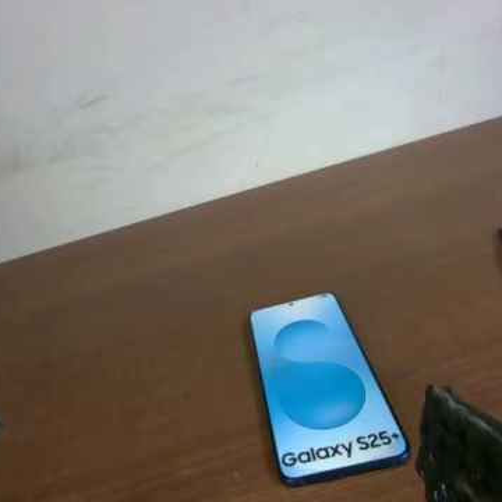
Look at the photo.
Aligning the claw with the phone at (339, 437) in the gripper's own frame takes 2.9 inches right and 5.7 inches down.
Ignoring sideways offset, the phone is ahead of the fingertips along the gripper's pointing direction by 4.8 inches.
